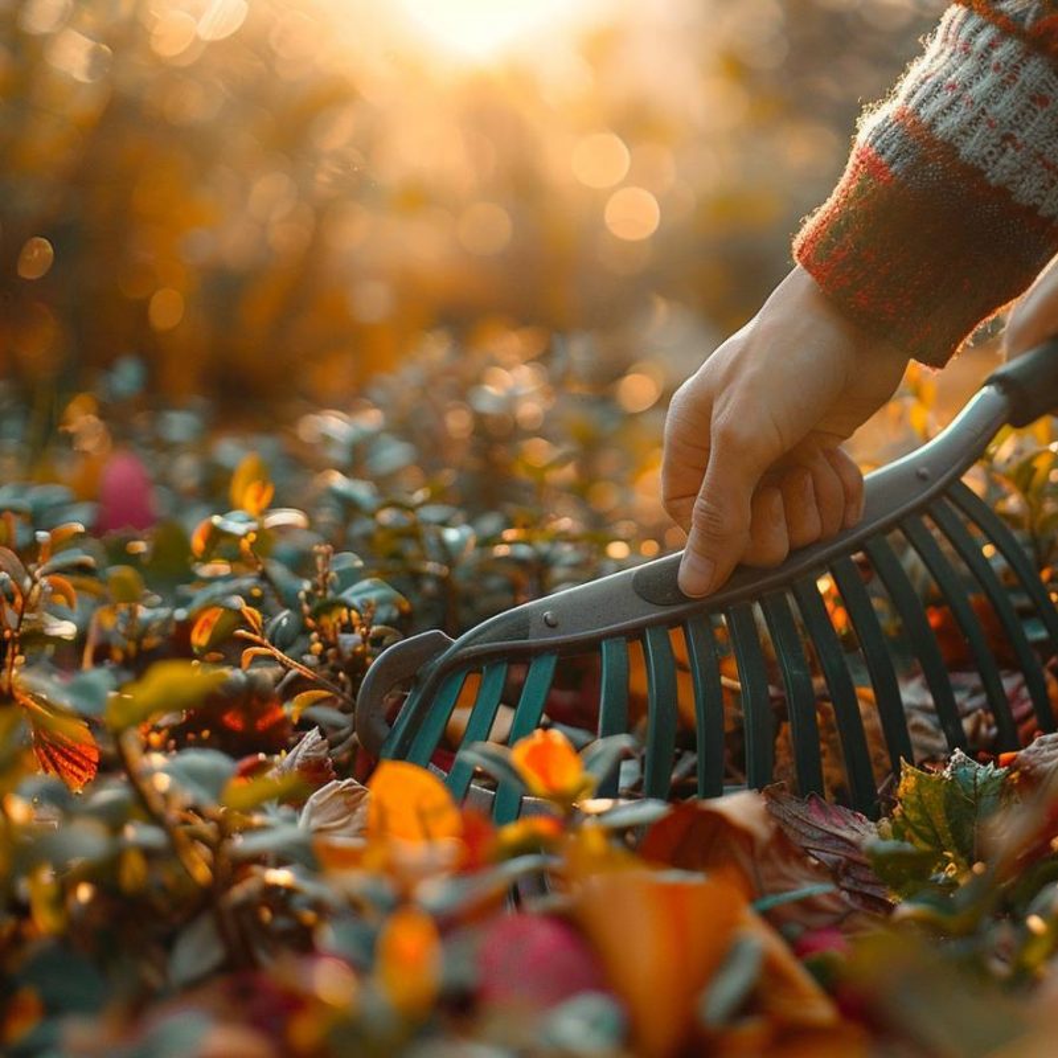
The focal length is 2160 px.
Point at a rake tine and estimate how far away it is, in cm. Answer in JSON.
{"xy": [839, 697], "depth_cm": 95.9}
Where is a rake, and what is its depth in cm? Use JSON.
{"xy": [840, 574], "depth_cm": 99.2}
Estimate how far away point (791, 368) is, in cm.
90.1
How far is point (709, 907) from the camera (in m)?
0.63
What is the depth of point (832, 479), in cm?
97.6
